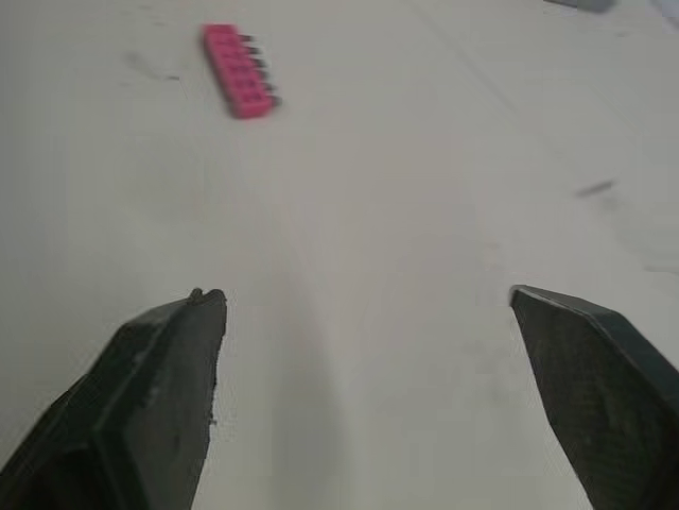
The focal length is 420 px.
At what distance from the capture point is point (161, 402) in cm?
6.1

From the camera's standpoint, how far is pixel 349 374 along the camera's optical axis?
0.157 metres

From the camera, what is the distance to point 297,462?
0.441 feet

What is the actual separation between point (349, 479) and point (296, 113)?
0.530 feet

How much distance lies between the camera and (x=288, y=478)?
0.428 feet

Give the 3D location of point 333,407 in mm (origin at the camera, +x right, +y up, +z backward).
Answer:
(-3, -55, -149)

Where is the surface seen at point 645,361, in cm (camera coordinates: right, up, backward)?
(4.4, -1.6, -6.0)

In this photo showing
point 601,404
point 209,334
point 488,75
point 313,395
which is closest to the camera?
point 601,404

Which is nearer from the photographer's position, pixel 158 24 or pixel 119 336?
pixel 119 336

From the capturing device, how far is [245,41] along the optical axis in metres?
0.200

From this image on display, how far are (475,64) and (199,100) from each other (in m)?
0.202

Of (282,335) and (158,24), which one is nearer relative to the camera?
(282,335)

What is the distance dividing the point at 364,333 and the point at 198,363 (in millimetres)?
96

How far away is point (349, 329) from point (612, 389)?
10.9 centimetres

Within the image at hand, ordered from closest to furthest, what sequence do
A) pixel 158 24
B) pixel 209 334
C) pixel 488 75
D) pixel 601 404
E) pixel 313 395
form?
pixel 601 404
pixel 209 334
pixel 313 395
pixel 158 24
pixel 488 75

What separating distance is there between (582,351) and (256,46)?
0.203 metres

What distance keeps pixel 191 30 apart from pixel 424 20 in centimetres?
16.8

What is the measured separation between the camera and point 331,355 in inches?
6.21

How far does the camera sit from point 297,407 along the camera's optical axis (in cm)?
14.3

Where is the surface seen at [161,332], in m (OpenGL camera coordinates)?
(-0.030, -0.013, -0.067)

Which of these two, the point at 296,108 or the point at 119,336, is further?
the point at 296,108

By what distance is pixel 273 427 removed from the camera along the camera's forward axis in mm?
136

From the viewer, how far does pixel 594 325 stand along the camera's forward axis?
0.068m
